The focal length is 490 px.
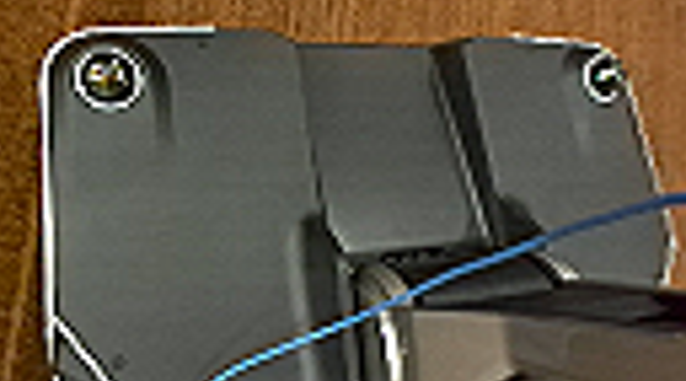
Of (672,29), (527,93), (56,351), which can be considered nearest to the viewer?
(56,351)

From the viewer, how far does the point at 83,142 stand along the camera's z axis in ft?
1.276

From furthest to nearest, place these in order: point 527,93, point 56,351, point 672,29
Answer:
point 672,29 > point 527,93 > point 56,351

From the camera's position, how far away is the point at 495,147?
0.524 meters

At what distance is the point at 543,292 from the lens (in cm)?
36.0

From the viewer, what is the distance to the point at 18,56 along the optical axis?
0.625 m

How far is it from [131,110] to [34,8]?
1.237 feet

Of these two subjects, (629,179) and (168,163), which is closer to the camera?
(168,163)

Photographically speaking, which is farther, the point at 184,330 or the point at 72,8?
the point at 72,8

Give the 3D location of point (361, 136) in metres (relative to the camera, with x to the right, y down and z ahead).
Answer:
(0.019, -0.055, 0.509)

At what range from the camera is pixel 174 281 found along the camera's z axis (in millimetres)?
383

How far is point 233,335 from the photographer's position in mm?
381

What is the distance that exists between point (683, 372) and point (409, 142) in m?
0.368

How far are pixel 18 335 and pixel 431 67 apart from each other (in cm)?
60.2

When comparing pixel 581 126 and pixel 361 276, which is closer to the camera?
pixel 361 276

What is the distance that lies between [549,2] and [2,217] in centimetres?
99.2

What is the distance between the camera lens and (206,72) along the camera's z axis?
437 mm

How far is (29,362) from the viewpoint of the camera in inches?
22.95

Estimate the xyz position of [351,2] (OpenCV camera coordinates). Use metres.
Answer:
(0.012, -0.309, 0.817)

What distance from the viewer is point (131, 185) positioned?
394 mm

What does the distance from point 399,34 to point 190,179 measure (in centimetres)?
54.9

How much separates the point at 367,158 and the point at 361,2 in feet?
1.391

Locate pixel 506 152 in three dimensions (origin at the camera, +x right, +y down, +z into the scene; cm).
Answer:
(17.2, -3.9, 52.8)
